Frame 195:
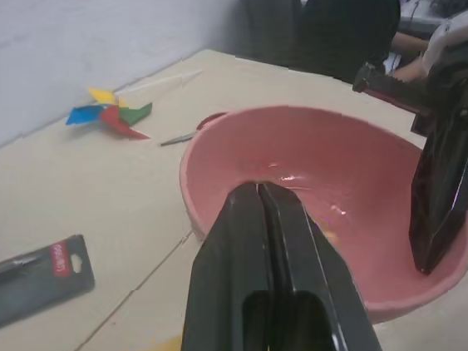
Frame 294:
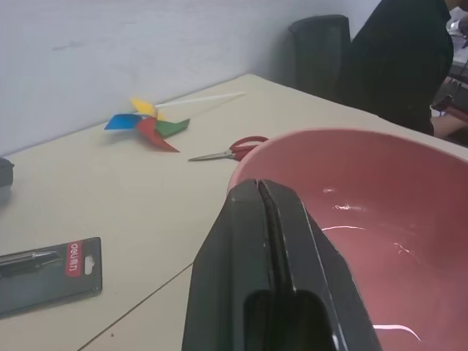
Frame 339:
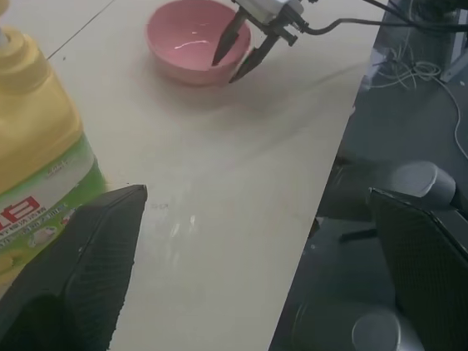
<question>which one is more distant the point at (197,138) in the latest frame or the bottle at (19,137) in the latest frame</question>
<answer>point at (197,138) in the latest frame</answer>
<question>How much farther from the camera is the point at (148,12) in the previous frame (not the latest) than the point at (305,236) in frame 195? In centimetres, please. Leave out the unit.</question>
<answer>61</answer>
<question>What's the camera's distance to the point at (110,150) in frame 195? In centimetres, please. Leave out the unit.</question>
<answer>55</answer>
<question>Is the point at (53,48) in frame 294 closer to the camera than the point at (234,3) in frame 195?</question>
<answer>yep</answer>
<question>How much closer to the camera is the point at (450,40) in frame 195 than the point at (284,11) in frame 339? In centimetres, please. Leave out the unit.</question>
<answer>18</answer>
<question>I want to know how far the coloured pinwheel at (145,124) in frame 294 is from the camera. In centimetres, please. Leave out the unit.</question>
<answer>60</answer>
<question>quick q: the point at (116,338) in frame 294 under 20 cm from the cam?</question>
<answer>nope</answer>
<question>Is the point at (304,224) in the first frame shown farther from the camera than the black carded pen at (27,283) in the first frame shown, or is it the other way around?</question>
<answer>black carded pen at (27,283) in the first frame shown</answer>
